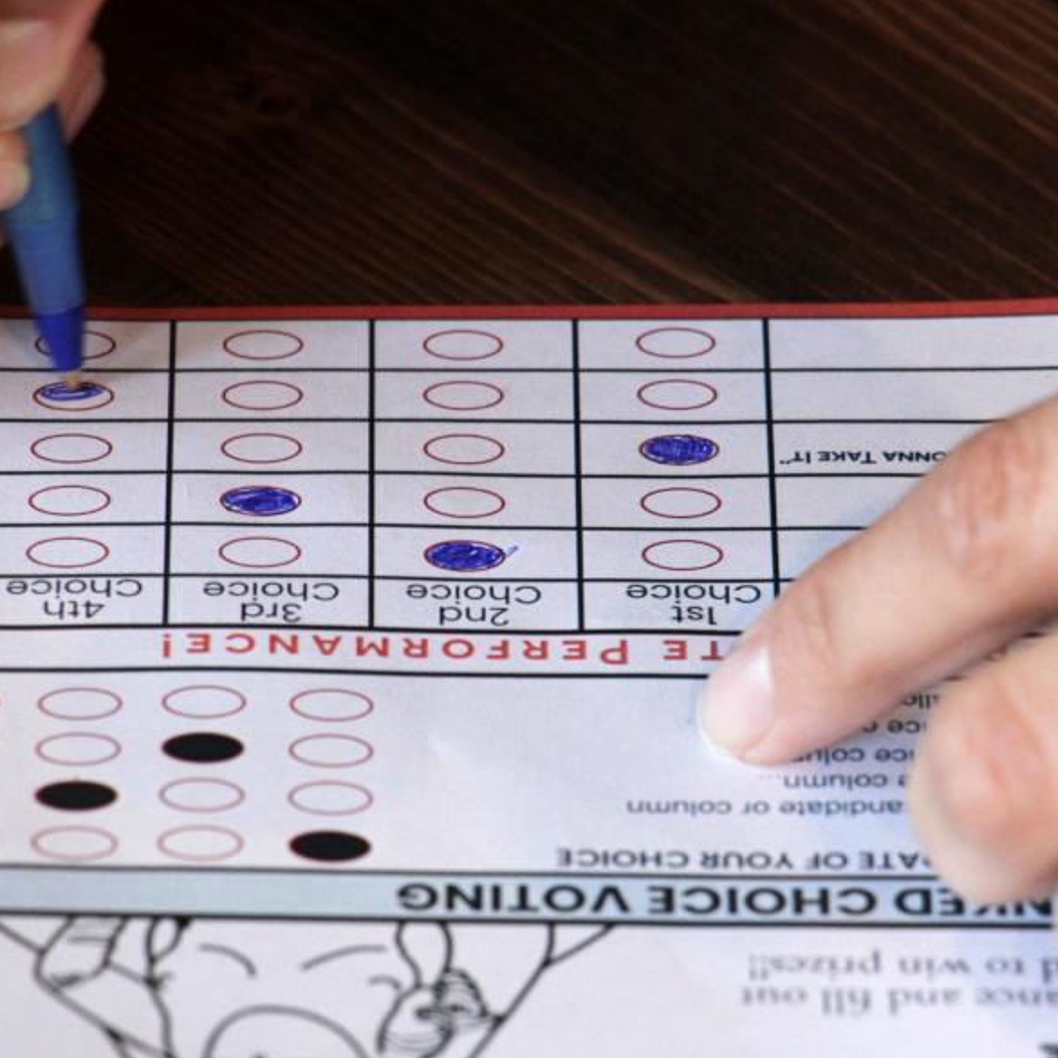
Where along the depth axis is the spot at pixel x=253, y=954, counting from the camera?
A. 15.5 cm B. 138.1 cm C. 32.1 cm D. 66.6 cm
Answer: C
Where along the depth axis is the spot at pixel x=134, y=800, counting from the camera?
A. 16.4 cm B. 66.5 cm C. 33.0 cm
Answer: C
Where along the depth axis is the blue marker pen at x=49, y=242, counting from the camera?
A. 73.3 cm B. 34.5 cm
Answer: B
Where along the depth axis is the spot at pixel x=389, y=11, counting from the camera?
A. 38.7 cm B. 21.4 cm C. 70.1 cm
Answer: A
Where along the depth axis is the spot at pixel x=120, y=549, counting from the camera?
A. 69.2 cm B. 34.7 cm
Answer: B
